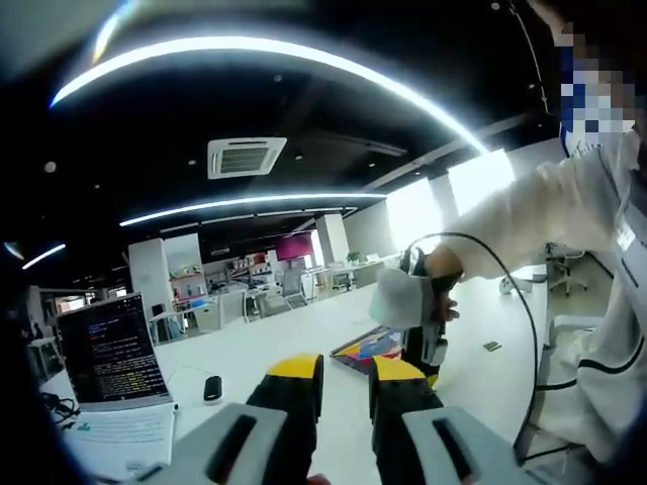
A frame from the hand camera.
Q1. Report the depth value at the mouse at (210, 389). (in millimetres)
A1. About 342 millimetres from the camera.

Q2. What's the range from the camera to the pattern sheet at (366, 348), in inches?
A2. 18.0 inches.

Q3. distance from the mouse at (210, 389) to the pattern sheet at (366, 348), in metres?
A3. approx 0.377 metres

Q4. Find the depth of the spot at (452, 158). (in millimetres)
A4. Roughly 3492 millimetres from the viewpoint.

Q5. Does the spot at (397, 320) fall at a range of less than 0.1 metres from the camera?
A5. no

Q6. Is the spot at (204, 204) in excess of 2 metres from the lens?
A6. yes

